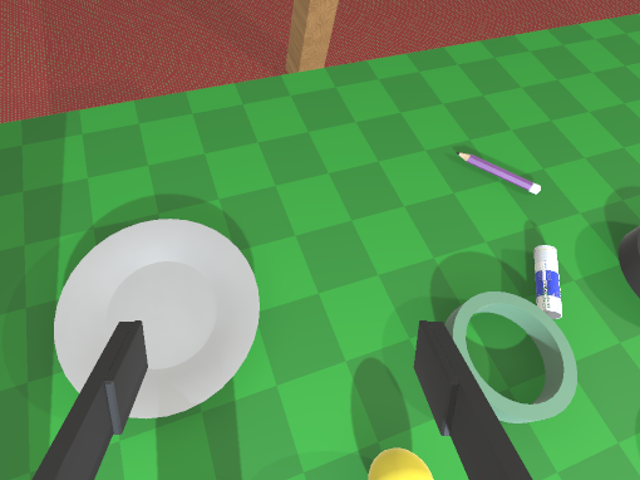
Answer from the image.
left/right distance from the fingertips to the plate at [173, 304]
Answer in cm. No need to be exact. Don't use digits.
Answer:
nine centimetres left
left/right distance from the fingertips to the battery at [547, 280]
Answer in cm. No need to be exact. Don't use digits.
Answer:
twenty-four centimetres right
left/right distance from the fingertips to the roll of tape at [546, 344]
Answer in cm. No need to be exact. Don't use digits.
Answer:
twenty-two centimetres right
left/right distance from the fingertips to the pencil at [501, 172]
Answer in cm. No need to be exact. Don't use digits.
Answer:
twenty-four centimetres right
